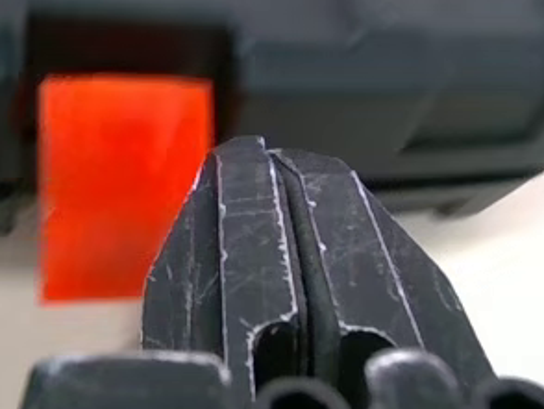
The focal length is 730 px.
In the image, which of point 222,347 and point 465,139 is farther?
point 465,139

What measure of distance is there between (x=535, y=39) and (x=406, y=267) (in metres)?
0.093

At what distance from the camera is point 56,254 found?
11.7 centimetres

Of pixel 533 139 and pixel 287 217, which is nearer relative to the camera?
pixel 287 217

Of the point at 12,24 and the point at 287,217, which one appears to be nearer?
the point at 287,217

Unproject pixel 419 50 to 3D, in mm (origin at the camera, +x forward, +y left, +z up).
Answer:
(134, -27, 28)

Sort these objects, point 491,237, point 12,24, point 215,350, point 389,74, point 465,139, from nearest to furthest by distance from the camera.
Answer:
point 215,350, point 12,24, point 389,74, point 465,139, point 491,237

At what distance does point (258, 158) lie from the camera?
0.279 ft

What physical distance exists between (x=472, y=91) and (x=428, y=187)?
30mm

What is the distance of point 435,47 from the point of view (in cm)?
13.6

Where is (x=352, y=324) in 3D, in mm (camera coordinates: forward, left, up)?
(65, -7, -10)

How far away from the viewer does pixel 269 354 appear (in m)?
0.066

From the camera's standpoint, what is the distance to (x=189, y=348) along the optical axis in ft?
0.212

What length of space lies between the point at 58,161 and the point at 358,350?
6.8cm

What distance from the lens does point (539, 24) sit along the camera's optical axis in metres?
0.148

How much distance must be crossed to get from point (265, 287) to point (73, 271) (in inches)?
2.32

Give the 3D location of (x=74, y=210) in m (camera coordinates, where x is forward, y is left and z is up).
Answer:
(0.117, 0.032, -0.001)

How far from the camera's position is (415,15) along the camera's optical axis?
0.136 metres

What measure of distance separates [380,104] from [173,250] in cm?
7.0

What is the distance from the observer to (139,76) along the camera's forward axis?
0.125 meters

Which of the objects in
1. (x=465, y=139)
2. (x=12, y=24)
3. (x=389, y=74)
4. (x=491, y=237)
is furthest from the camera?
(x=491, y=237)

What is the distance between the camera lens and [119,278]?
0.119 m
